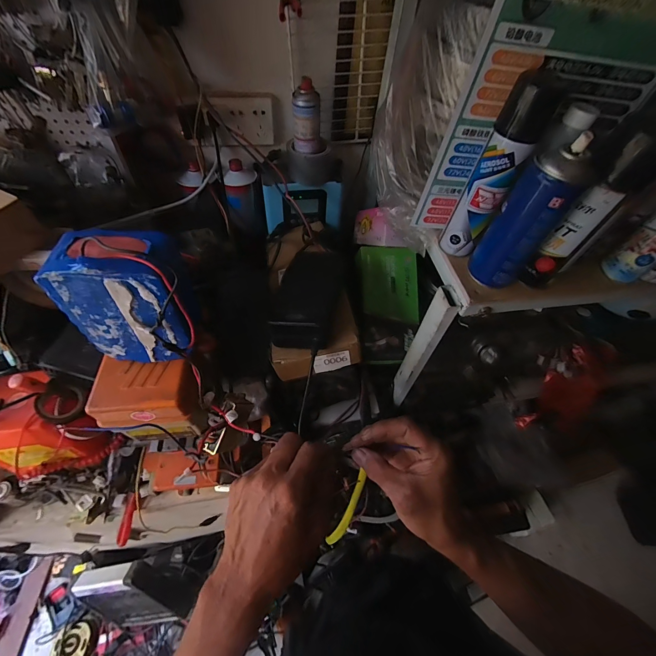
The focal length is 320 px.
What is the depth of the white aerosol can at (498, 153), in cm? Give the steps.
Edges: (550, 70), (452, 255)
Real size ≈ 26.1 cm
Size in pixels = √((550 - 452)² + (255 - 70)²) = 209 px
Distance = focal length × real size / size in pixels = 320 × 26.1 / 209 = 40.0 cm
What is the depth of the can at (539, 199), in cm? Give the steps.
Edges: (591, 132), (474, 280)
Real size ≈ 22.9 cm
Size in pixels = √((591 - 474)² + (280 - 132)²) = 189 px
Distance = focal length × real size / size in pixels = 320 × 22.9 / 189 = 38.8 cm
